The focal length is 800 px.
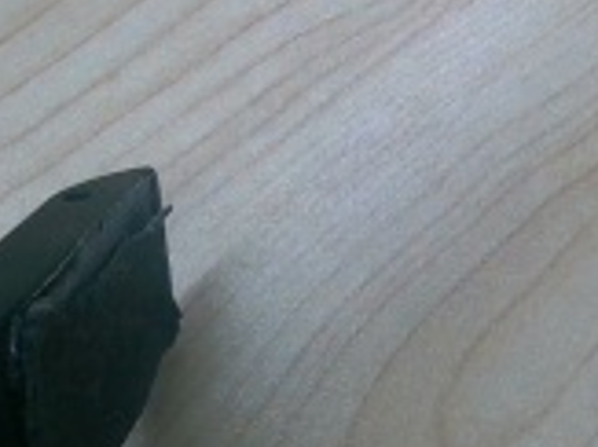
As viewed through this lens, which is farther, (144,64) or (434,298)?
(144,64)

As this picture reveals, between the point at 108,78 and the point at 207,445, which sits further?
the point at 108,78

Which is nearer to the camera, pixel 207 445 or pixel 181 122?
pixel 207 445

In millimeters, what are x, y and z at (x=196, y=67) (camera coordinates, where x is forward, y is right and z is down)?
(125, -15, -24)

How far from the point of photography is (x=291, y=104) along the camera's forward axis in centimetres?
12.0

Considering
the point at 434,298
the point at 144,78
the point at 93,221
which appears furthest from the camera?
the point at 144,78

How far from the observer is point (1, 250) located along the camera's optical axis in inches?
3.10

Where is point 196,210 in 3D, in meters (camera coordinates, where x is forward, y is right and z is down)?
(0.115, -0.014, -0.002)

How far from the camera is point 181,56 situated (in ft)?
0.414

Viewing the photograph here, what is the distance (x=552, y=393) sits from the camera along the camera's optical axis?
0.320 feet

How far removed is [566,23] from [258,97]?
5.0cm

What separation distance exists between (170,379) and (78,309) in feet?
0.107

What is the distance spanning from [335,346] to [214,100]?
1.67 inches

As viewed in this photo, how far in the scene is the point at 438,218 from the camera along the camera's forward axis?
11.0 cm

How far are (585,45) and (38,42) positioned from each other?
0.085m

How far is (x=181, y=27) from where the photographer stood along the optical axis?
12.9cm

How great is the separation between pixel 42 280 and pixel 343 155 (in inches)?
2.12

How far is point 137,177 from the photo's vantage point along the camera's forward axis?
0.093m

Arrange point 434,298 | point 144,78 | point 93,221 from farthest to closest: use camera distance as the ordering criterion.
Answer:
point 144,78 → point 434,298 → point 93,221

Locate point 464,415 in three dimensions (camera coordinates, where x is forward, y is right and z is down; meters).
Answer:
(0.098, 0.021, 0.024)

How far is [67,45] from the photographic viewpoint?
0.129 metres

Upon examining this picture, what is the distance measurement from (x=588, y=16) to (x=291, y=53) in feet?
0.155

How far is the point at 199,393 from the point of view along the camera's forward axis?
0.103 meters
